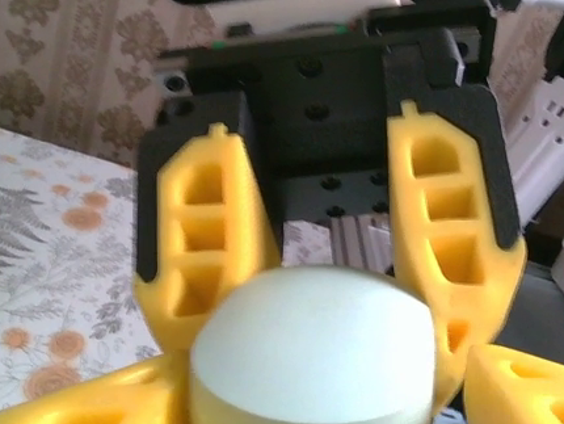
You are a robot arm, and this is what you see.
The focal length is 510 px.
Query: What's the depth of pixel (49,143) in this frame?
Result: 68.5 cm
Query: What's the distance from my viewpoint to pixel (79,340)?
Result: 45.9 cm
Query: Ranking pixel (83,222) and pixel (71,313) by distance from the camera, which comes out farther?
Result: pixel (83,222)
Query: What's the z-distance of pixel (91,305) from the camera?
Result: 49.3 cm
